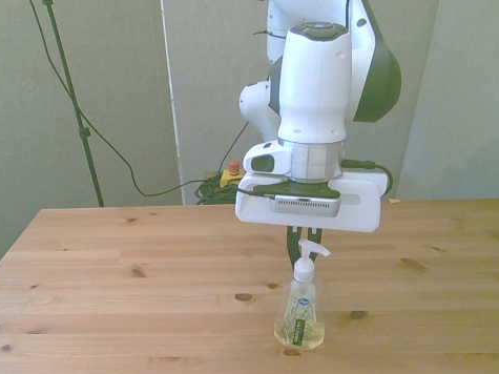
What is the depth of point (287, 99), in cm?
49.6
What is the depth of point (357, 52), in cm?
56.3
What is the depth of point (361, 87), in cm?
54.8
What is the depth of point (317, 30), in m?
0.465
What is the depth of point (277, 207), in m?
0.574
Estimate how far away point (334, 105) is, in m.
0.485
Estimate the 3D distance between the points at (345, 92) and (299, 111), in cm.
5.6
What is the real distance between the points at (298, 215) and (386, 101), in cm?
19.1
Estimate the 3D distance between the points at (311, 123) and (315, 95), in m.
0.033
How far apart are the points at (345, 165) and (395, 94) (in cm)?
12.5
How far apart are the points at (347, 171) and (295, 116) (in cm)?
10.7
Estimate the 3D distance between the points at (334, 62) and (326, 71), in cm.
1.4
